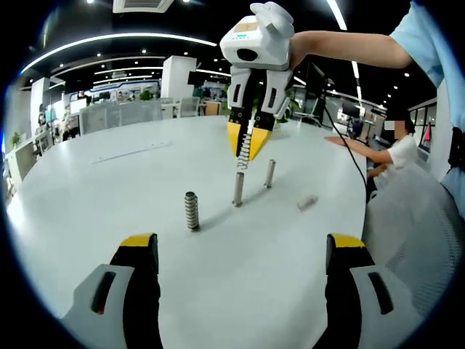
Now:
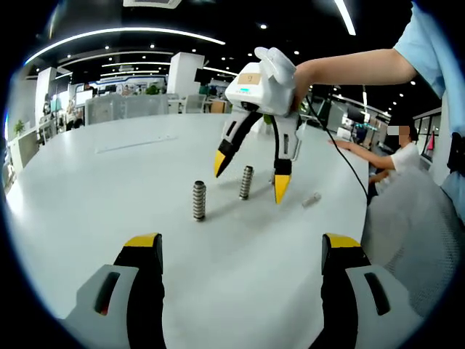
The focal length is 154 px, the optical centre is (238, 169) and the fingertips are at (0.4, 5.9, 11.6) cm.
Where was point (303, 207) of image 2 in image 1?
[300, 211]
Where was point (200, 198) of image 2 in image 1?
[193, 208]
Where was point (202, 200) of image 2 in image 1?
[194, 210]
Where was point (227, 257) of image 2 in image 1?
[222, 267]
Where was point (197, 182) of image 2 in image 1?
[188, 194]
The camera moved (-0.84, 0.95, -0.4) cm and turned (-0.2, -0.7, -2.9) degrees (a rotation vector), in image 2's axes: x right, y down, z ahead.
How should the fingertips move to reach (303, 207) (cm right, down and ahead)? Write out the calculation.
In image 1: (300, 211)
Lens distortion: small
With the camera's turn undone = (300, 211) rotated by (0.2, 0.7, 2.9) degrees = (300, 214)
Shift in y = 214 - 207 = 7 px, too small to triangulate
Estimated depth ≈ 25.1 cm
Right of the camera ≈ 11.5 cm
Down from the camera ≈ 6.7 cm
From the fingertips = (right, down, depth) - fingertips = (11.5, 6.7, 25.1) - (0.4, 5.9, 11.6) = (11.1, 0.8, 13.5) cm
If I closed now, would that point be between the fingertips? no
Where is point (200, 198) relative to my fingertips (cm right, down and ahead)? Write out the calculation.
In image 1: (193, 208)
Lens distortion: small
With the camera's turn undone = (193, 208) rotated by (0.2, 0.7, 2.9) degrees = (193, 205)
Shift in x = 193 - 200 = -7 px, too small to triangulate
Estimated depth ≈ 17.6 cm
Right of the camera ≈ -4.5 cm
Down from the camera ≈ 3.3 cm
From the fingertips = (right, down, depth) - fingertips = (-4.5, 3.3, 17.6) - (0.4, 5.9, 11.6) = (-4.9, -2.6, 6.0) cm
If I closed now, would that point be between the fingertips? no
